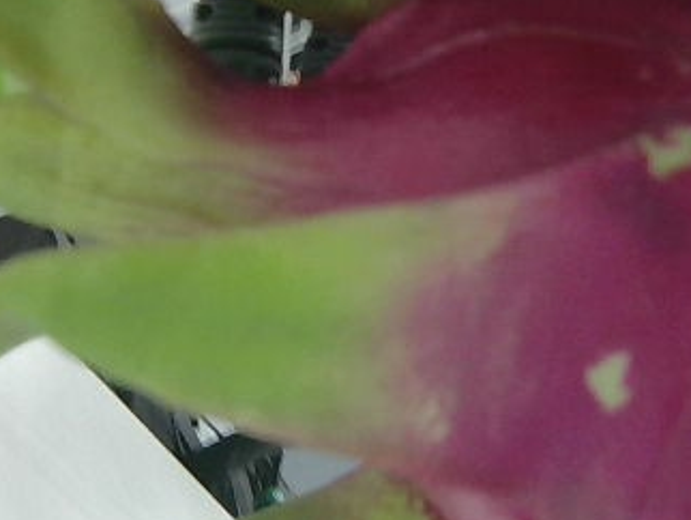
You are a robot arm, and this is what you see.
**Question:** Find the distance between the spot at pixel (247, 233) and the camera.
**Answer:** Its depth is about 8.6 centimetres.

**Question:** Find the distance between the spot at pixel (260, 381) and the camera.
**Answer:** Its depth is about 8.7 centimetres.

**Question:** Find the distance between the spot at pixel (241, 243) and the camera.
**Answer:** Its depth is about 8.6 centimetres.

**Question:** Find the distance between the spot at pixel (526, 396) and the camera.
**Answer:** Its depth is about 8.5 centimetres.

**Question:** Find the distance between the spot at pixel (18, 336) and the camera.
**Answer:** Its depth is about 11.2 centimetres.

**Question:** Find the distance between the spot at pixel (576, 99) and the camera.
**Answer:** Its depth is about 8.1 centimetres.

